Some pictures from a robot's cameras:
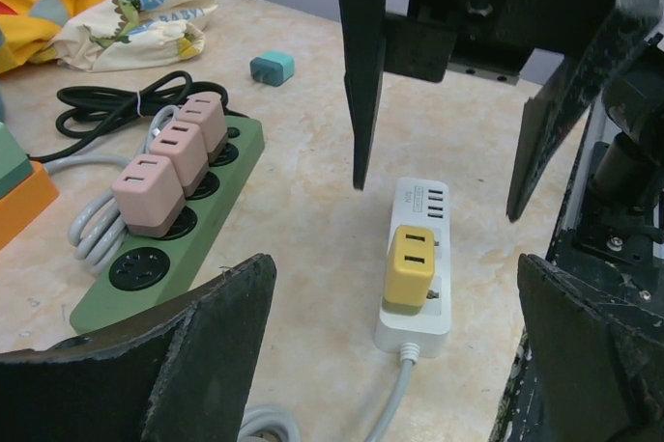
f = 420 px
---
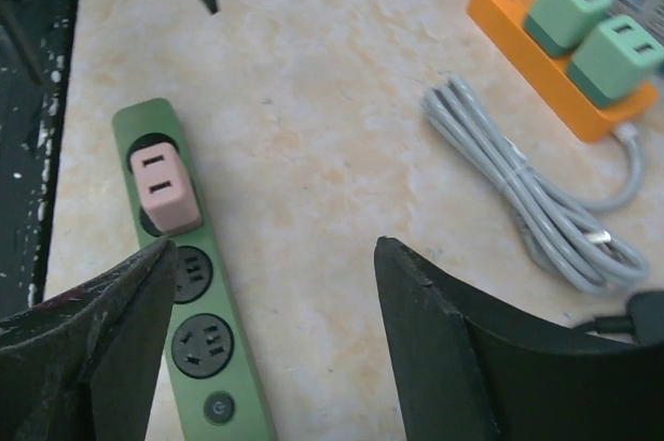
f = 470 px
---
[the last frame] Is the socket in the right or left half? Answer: left
